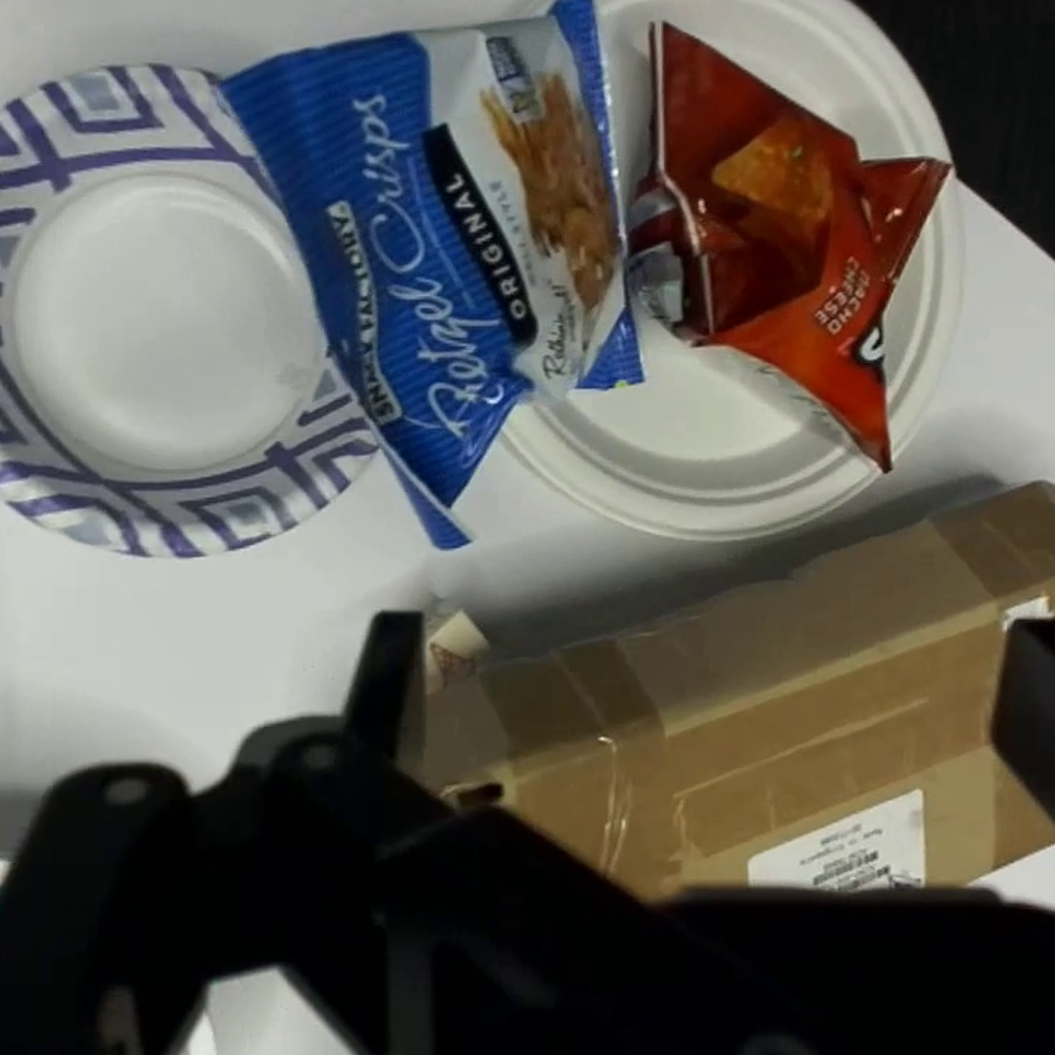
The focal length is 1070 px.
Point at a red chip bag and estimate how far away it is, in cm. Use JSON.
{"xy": [793, 249], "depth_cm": 36.2}
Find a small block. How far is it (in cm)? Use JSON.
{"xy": [453, 645], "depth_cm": 37.1}
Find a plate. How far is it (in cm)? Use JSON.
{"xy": [702, 506], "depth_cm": 40.8}
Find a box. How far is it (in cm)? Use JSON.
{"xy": [821, 689], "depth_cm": 36.1}
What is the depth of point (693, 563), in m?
0.428
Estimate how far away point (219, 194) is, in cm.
36.0
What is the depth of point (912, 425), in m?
0.434
